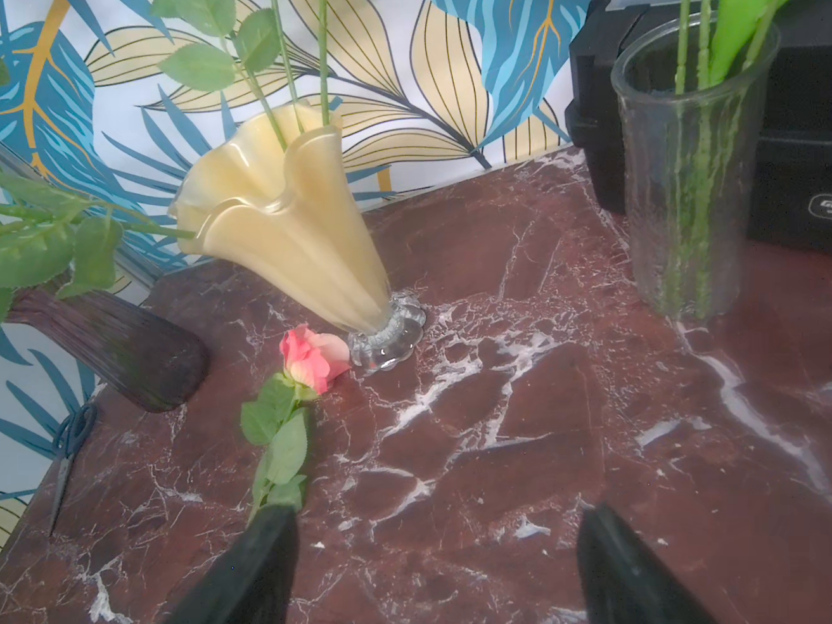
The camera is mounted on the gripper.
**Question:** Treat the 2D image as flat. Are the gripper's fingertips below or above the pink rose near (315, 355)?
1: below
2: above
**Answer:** 1

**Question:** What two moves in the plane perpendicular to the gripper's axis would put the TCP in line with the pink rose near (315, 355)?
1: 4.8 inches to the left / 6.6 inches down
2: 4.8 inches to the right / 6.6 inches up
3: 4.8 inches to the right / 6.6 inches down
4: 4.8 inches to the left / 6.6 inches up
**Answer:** 1

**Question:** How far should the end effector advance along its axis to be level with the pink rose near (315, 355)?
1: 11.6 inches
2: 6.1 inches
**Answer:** 1

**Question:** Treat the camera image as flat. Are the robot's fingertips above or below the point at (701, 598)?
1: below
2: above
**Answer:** 2

